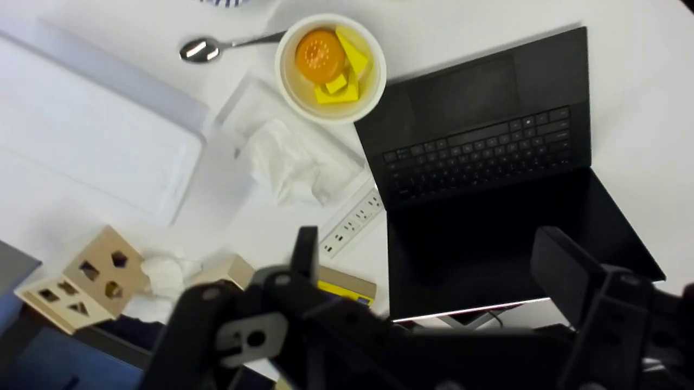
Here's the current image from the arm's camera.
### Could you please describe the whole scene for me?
The photo looks down on a white table holding an open black laptop, a bowl with orange and yellow items, a spoon, tissues and a power strip. A wooden box with shaped holes sits at the lower left, and dark gripper parts reach in from the bottom edge.

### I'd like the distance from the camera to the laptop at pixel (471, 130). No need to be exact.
around 62 cm

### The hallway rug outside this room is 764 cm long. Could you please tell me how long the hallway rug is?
The hallway rug is 764 cm long.

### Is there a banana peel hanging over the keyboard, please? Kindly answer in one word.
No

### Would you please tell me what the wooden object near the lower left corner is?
It is a light wooden box with variously shaped holes cut into its sides.

